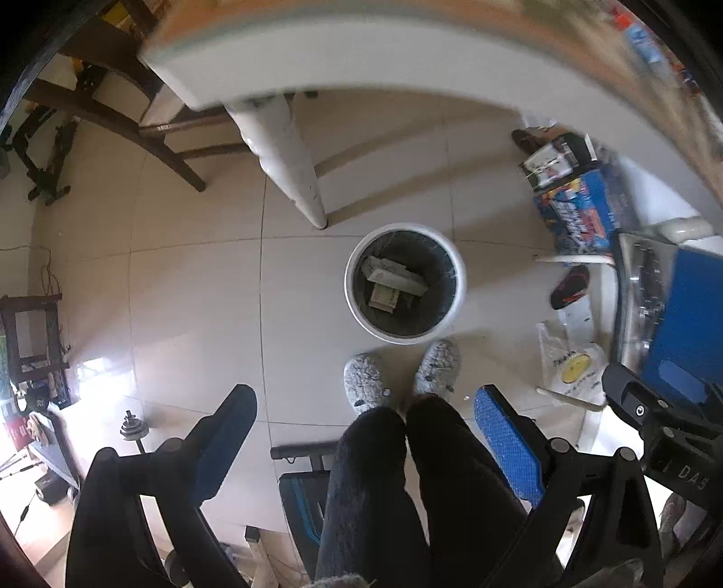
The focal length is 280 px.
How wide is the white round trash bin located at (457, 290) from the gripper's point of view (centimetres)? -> 24.5 centimetres
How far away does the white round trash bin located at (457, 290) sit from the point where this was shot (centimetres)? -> 54.9 centimetres
